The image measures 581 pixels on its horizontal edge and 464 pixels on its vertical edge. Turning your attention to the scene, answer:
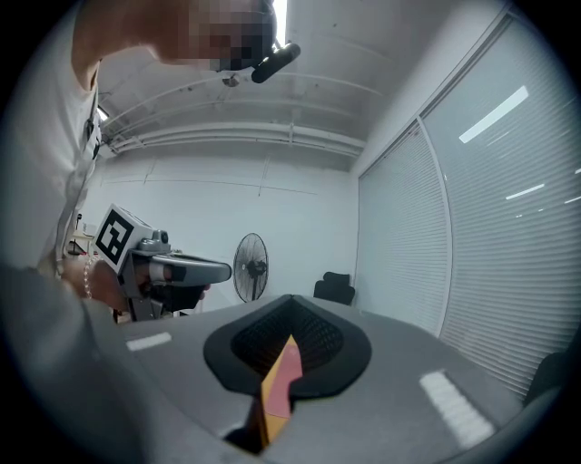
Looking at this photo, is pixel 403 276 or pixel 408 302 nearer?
pixel 408 302

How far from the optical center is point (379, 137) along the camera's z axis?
1.20 metres

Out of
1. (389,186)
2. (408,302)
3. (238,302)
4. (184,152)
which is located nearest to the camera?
(408,302)

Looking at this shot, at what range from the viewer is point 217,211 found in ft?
6.09

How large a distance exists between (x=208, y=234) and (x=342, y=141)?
7.329 ft

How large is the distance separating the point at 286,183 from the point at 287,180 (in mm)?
48

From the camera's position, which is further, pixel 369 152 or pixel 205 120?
pixel 205 120

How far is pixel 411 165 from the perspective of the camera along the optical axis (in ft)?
2.69

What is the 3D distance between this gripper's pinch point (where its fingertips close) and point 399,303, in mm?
1172

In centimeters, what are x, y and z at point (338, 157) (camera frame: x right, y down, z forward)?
(77.0, -121.2, 208.7)

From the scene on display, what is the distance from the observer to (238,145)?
2.05m

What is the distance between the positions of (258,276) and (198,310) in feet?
3.80

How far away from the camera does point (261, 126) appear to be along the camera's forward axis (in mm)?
1463

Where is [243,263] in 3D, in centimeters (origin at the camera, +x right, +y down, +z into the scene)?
(-63.2, 44.7, 169.4)

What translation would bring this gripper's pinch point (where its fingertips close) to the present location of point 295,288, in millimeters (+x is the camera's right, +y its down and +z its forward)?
(48, 745, 1630)

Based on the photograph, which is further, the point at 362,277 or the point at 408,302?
the point at 362,277

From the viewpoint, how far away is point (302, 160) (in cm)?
204.3

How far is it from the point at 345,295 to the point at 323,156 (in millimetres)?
2086

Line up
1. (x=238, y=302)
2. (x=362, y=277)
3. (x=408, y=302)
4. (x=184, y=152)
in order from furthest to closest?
1. (x=184, y=152)
2. (x=238, y=302)
3. (x=362, y=277)
4. (x=408, y=302)

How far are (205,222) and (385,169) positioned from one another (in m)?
2.38

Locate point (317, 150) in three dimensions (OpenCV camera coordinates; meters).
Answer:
(0.417, -1.313, 2.093)

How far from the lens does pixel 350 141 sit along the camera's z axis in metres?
1.51

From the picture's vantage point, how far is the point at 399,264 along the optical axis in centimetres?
88.6

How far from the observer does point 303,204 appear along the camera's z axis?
6.297 feet

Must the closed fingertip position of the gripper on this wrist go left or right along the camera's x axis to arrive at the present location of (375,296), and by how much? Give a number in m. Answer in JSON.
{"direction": "right", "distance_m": 0.782}

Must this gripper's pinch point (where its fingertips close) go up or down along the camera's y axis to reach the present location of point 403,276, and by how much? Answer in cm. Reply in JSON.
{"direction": "down", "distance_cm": 30.5}

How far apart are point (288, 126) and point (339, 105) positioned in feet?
3.19
